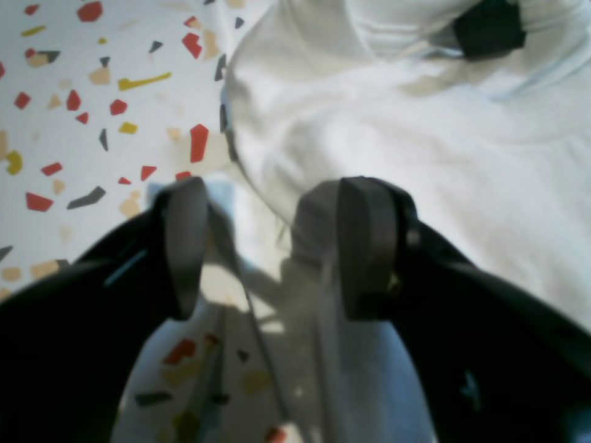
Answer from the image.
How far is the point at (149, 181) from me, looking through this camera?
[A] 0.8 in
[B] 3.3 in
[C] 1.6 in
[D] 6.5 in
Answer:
D
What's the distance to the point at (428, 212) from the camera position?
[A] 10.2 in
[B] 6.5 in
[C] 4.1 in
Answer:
B
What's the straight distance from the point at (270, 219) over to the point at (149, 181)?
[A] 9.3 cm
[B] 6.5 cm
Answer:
B
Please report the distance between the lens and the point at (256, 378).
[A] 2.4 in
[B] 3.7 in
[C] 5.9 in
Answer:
C
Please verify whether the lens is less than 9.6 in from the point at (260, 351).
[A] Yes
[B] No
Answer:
A
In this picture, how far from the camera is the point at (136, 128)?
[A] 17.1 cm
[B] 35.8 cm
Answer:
A
